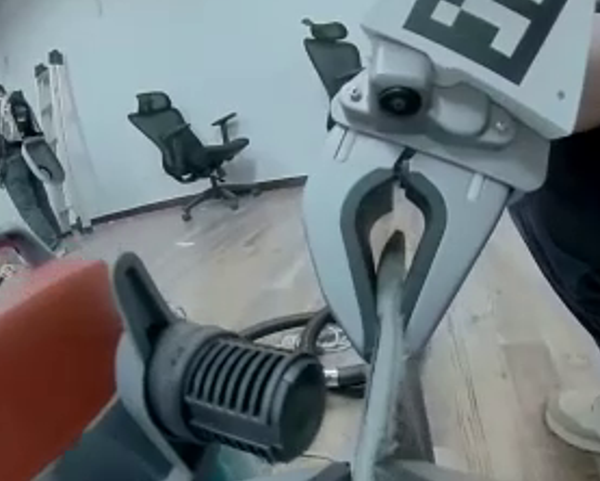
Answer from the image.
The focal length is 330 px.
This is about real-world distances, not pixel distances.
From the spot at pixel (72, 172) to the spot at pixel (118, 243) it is 1.96 m.
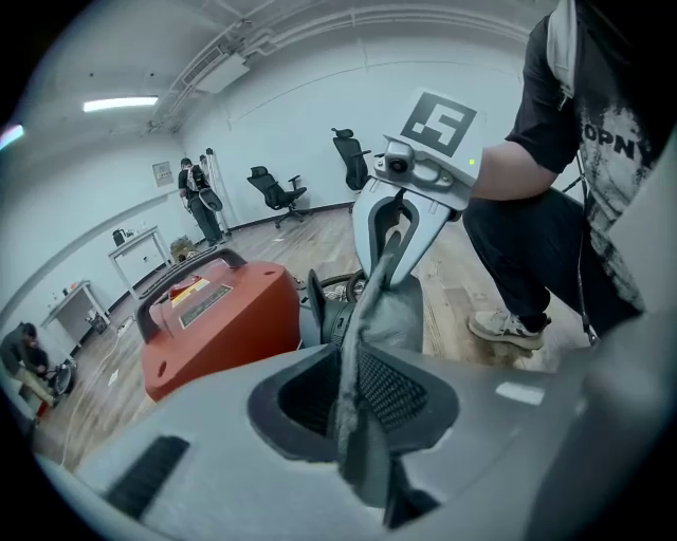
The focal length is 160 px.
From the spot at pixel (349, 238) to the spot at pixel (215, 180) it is 3.77 m.
